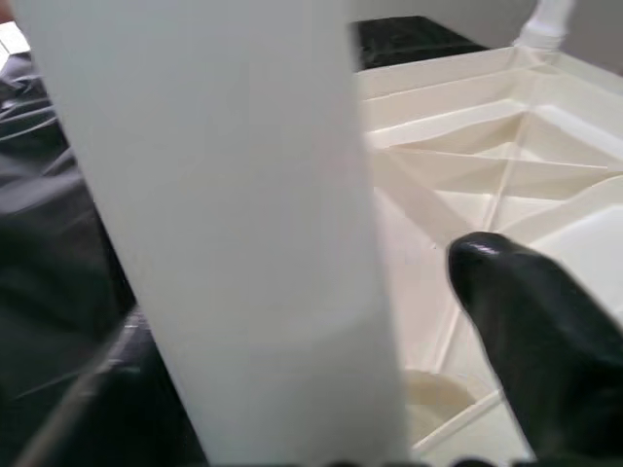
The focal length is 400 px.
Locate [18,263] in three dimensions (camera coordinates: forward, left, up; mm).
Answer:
(242, 182, -21)

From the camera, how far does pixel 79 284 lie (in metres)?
0.237

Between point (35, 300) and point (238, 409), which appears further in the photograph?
point (35, 300)

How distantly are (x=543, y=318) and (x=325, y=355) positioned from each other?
36 millimetres

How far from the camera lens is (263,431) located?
0.062 m

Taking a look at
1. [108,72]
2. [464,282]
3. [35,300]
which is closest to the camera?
[108,72]

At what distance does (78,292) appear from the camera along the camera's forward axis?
23.4 centimetres

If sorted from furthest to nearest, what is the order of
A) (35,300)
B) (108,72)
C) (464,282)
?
(35,300)
(464,282)
(108,72)

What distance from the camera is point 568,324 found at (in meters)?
0.061

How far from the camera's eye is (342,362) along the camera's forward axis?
0.063 m

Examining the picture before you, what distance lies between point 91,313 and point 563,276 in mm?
235

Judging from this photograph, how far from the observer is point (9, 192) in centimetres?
28.7

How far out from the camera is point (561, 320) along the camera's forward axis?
6.2cm

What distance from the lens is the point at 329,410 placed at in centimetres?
6.3

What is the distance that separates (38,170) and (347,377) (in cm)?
34.1

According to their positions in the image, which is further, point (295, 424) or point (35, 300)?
point (35, 300)

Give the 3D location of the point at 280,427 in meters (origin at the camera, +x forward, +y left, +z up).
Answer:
(0.062, 0.005, -0.032)

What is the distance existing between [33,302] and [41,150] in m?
0.168

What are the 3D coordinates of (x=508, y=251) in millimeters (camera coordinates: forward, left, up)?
(80, -40, -5)

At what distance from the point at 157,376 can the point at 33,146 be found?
0.363 meters

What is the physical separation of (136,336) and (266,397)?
0.023 meters

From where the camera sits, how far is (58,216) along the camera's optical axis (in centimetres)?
27.3

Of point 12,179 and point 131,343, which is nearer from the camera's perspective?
point 131,343
